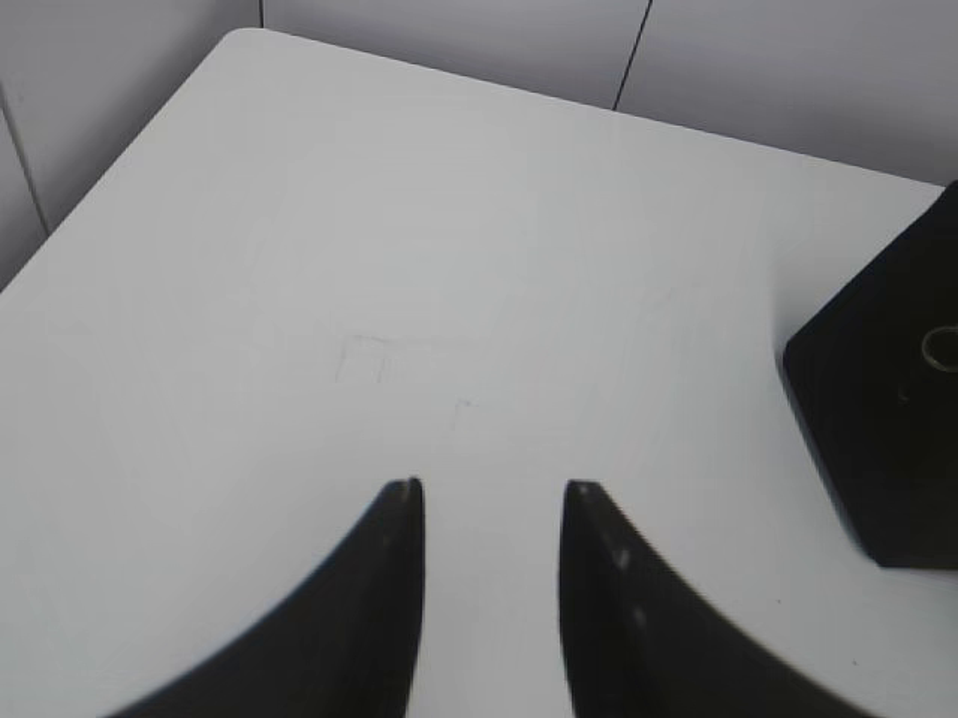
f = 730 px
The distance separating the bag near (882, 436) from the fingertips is 31.5 cm.
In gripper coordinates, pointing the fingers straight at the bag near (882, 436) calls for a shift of 19.4 cm to the right and 10.1 cm down.
